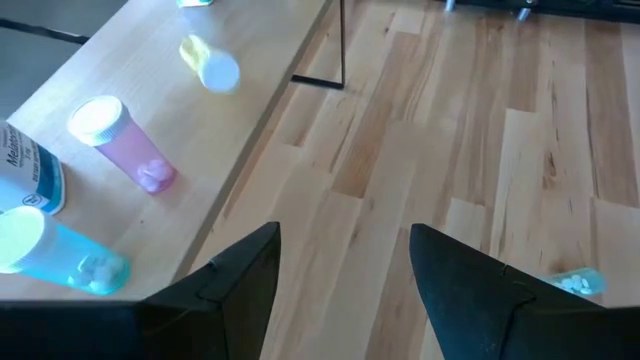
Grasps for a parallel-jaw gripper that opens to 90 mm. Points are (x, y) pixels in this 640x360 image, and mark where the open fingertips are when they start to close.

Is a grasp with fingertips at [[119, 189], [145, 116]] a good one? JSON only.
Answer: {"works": true}

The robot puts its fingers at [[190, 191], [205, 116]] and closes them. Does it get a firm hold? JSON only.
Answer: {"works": false, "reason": "misses"}

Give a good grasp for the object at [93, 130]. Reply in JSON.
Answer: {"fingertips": [[93, 180], [166, 123]]}

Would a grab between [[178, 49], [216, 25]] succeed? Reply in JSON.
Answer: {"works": false, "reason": "slips"}

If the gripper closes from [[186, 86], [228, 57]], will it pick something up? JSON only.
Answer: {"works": true}

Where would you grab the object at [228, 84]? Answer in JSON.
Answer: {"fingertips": [[170, 82], [232, 47]]}

